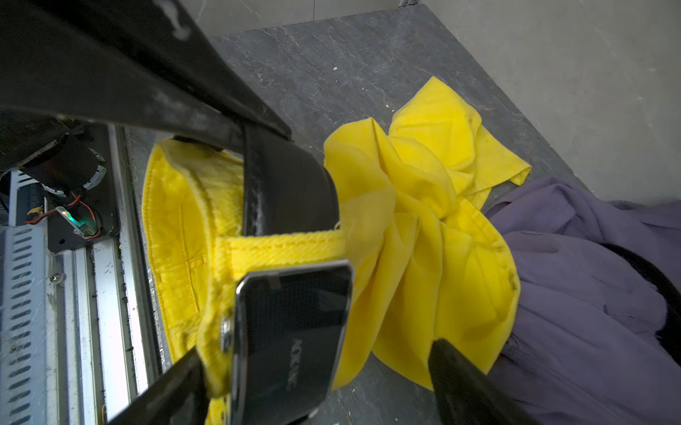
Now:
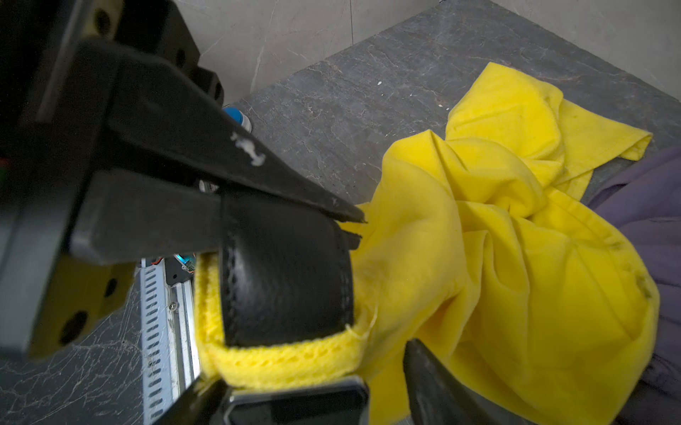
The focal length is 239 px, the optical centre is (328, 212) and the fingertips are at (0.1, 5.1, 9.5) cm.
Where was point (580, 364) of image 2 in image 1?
[466, 338]
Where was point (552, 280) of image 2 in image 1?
[457, 271]
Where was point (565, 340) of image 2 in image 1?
[457, 320]
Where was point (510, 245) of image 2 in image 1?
[432, 237]
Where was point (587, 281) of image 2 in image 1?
[478, 274]
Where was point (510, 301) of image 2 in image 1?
[425, 281]
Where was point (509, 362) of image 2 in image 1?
[419, 334]
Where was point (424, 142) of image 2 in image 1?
[365, 128]
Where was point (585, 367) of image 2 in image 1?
[469, 340]
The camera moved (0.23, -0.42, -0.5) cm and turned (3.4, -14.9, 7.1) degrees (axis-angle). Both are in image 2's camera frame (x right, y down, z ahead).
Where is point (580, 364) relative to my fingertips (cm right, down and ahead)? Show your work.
In image 1: (466, 338)
Lens distortion: small, but non-square pixels can throw off triangulation
Depth by eye ~ 19.9 cm
Right of the camera ~ 21.1 cm
Down from the camera ~ 11.8 cm
From the fingertips = (right, down, depth) - fingertips = (21.1, 11.8, 19.9) - (0.1, 5.1, 9.5) = (21.0, 6.7, 10.4) cm
Between the fingers? no
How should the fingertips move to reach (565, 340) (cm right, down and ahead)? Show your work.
In image 1: (457, 320)
Lens distortion: small, but non-square pixels can throw off triangulation
Depth by eye ~ 20.6 cm
Right of the camera ~ 20.6 cm
Down from the camera ~ 10.3 cm
From the fingertips = (right, down, depth) - fingertips = (20.6, 10.3, 20.6) - (0.1, 5.1, 9.5) = (20.5, 5.2, 11.1) cm
Between the fingers? no
